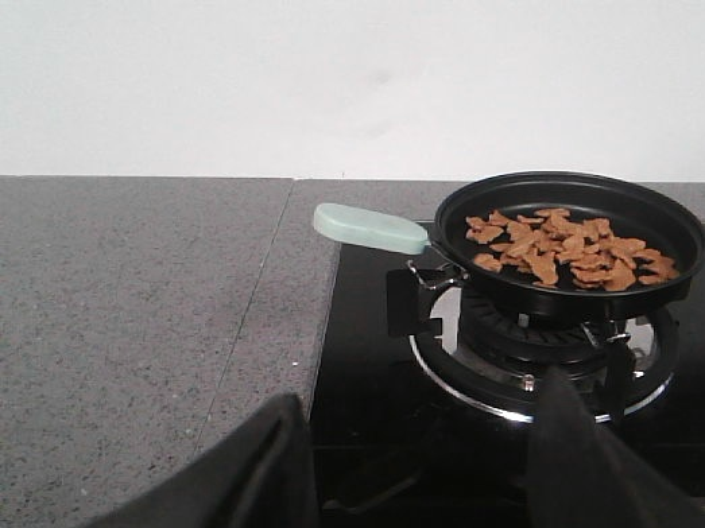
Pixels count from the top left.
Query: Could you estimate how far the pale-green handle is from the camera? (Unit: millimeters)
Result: 340
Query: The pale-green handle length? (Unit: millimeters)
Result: 62
